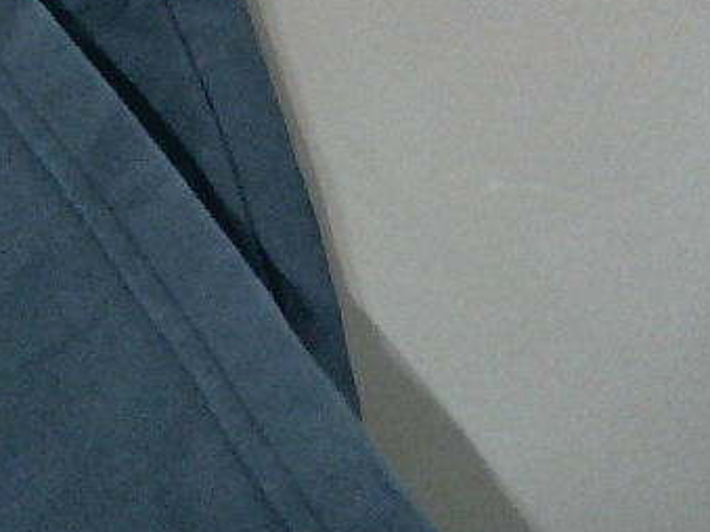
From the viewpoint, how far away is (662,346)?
0.586 ft

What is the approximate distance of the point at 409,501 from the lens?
172 millimetres

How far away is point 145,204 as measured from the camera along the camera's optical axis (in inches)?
7.75

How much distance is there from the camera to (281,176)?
0.647 feet

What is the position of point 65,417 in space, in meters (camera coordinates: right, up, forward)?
(-0.058, -0.030, 0.188)

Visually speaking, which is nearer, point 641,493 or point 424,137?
point 641,493

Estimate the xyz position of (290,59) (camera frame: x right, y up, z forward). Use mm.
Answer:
(-14, 44, 209)

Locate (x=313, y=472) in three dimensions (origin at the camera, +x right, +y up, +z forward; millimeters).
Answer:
(-8, -38, 175)

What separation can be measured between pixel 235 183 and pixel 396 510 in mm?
73

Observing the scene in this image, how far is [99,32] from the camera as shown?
21.1 cm

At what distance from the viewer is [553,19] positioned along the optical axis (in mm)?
199

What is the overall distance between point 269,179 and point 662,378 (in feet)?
0.273

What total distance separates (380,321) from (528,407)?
3.2 cm

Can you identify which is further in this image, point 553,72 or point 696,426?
point 553,72

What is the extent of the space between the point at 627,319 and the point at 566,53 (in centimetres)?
5.4

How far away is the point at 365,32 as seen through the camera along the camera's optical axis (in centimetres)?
20.7

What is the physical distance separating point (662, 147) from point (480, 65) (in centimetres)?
3.8

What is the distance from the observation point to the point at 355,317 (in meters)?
0.191

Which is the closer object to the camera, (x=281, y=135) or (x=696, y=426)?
(x=696, y=426)

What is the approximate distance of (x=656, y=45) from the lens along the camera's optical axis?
19.4 cm

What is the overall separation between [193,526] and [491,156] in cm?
9.2
